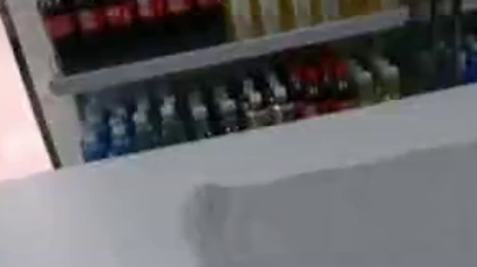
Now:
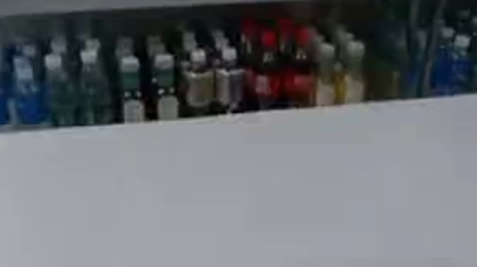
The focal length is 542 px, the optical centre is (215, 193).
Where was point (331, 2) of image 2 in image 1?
[368, 37]
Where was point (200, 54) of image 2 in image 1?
[257, 95]
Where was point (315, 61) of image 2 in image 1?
[355, 87]
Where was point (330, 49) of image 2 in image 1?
[368, 76]
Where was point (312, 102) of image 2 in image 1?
hidden
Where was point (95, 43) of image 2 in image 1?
[172, 99]
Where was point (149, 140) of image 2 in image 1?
[199, 150]
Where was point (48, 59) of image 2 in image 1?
[135, 116]
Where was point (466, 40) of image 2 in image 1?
out of view
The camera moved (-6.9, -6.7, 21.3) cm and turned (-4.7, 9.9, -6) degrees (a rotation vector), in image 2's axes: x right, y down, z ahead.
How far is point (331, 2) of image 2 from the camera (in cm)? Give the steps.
In image 1: (368, 37)
Lens distortion: small
Corrected for the turn = (368, 37) rotated by (4.7, -9.9, 6) degrees = (291, 6)
Shift in x = 291 − 331 = -40 px
Pixels from centre = 291 − 215 = 76 px
Depth = (focal length × move right − pixels from centre × move ahead) / shift = (542 × (-6.9) − 76 × 21.3) / (-40) = (-3739.8 − 1618.8) / (-40) = -5358.6 / (-40) = 134.0 cm
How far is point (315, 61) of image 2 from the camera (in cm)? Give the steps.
In image 1: (355, 87)
Lens distortion: small
Corrected for the turn = (355, 87) rotated by (4.7, -9.9, 6) degrees = (273, 54)
Shift in x = 273 − 315 = -42 px
Pixels from centre = 273 − 215 = 58 px
Depth = (focal length × move right − pixels from centre × move ahead) / shift = (542 × (-6.9) − 58 × 21.3) / (-42) = (-3739.8 − 1235.4) / (-42) = -4975.2 / (-42) = 118.5 cm
